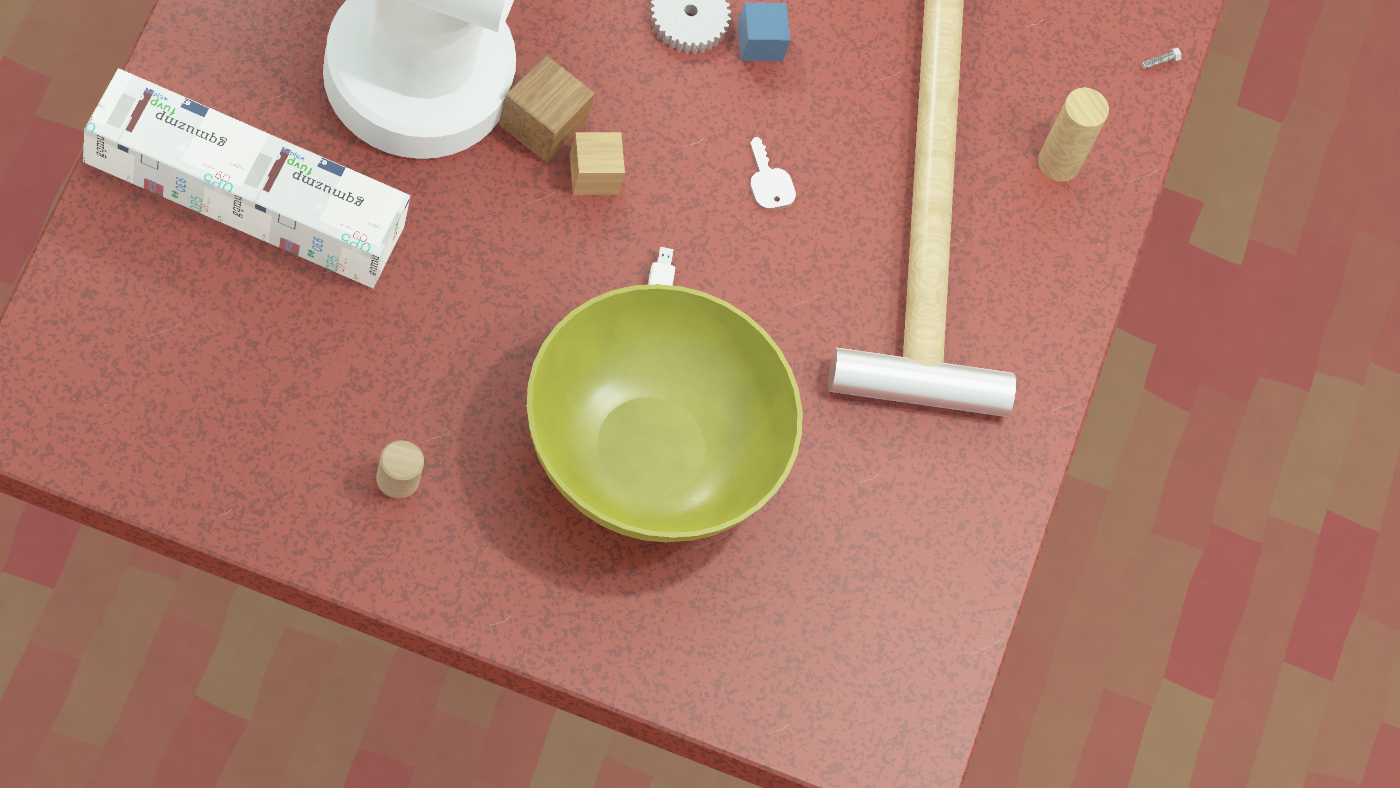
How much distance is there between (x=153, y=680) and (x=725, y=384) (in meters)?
0.881

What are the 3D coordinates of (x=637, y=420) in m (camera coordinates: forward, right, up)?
(2.353, -0.037, -0.016)

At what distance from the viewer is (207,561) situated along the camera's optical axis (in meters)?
2.287

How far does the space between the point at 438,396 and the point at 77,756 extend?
82.6 cm

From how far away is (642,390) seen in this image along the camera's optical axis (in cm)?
236.1

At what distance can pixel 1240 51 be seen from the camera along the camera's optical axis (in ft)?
11.481

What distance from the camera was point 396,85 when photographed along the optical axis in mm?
2380

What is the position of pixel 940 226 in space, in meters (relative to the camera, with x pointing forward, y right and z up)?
(2.419, 0.147, 0.103)

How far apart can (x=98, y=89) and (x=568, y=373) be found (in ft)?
3.539

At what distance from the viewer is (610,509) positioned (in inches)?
91.18

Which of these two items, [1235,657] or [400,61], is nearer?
[400,61]

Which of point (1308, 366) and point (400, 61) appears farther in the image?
point (1308, 366)

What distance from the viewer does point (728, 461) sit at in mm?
2347

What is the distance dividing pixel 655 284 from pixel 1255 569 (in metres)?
1.088

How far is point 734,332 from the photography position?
234.5 cm

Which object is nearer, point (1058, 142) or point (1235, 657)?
point (1058, 142)

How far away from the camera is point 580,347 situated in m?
2.339
